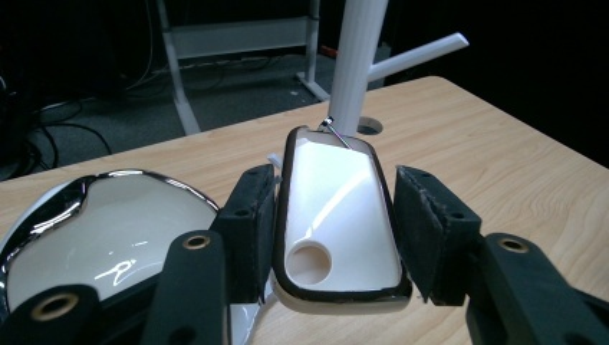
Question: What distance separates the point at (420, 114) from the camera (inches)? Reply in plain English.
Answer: The point at (420, 114) sits about 20.2 inches away.

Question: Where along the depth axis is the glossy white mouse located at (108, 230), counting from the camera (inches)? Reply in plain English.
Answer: Roughly 8.9 inches from the viewpoint.

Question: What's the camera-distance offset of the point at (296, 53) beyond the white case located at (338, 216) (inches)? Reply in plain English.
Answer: Around 83.0 inches, I think.

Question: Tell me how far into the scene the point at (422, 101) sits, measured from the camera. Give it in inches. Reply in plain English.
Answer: 21.5 inches or so.

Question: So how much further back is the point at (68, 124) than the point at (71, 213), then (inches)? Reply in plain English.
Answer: The gap is 49.7 inches.

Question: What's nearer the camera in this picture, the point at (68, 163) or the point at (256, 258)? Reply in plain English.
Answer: the point at (256, 258)

